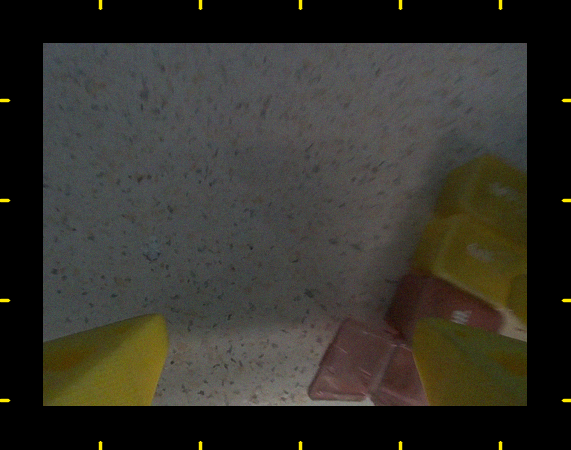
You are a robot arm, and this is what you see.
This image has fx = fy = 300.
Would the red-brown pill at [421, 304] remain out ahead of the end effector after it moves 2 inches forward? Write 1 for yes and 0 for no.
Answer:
0
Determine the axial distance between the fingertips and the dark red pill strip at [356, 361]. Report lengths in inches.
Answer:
Only counting the approach direction, the dark red pill strip at [356, 361] is forward of the fingertip plane by 0.7 inches.
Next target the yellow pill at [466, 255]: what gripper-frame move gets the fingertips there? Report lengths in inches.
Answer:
Along the gripper's own axes, the yellow pill at [466, 255] is offset from the fingertips by 2.9 inches right, 0.3 inches up and 1.4 inches forward.
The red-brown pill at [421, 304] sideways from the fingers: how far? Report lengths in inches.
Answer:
To be in line with the red-brown pill at [421, 304], the fingertips should slide 2.1 inches right.
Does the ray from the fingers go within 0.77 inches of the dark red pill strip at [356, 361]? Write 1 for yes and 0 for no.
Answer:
0
